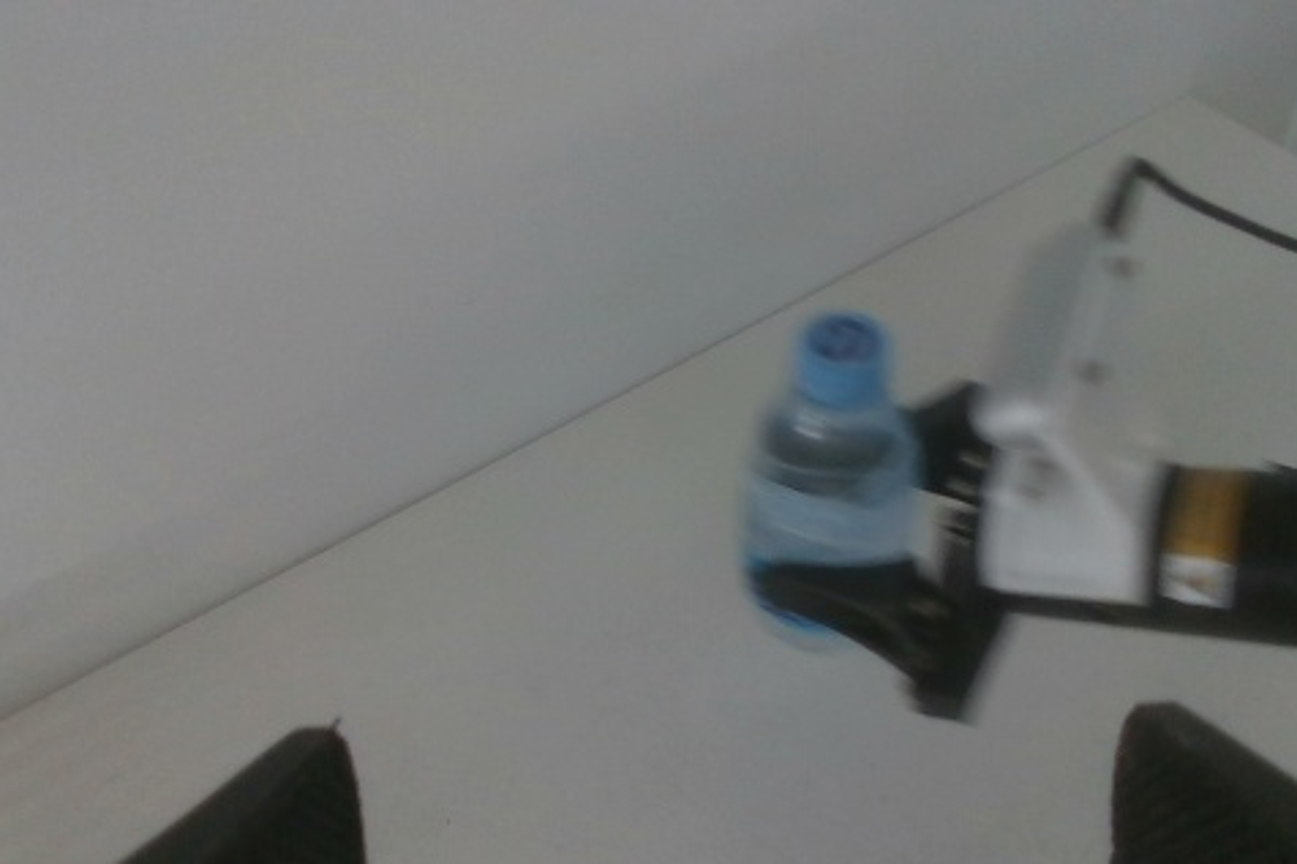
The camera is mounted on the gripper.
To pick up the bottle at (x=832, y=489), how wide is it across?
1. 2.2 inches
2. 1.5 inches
1
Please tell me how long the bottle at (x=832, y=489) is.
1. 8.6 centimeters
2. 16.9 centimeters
1
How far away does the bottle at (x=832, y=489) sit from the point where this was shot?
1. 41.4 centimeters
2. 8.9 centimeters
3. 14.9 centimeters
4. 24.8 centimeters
1
